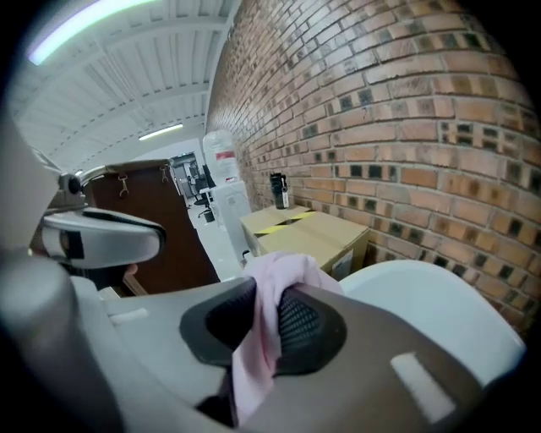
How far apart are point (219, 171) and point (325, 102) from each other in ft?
3.593

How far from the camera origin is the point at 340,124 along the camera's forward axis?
483 millimetres

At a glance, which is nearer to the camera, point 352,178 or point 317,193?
point 352,178

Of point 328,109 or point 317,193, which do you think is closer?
point 328,109

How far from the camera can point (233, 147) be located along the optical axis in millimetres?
1298

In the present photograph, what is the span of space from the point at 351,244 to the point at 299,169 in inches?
23.57

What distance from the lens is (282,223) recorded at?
67.0 cm

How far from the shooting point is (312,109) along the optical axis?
1.860ft

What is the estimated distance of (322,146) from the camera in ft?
2.022

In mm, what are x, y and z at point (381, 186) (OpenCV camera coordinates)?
(458, -111, 424)

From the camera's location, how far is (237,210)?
4.182ft

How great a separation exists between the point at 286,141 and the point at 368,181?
618 mm

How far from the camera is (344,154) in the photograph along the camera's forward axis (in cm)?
52.6

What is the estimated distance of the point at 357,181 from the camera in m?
0.513

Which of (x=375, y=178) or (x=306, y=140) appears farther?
(x=306, y=140)

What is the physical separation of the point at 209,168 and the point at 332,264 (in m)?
1.378

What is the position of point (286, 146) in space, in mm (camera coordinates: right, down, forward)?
(118, -485, 862)

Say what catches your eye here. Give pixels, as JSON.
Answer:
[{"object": "cloth", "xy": [275, 279]}]
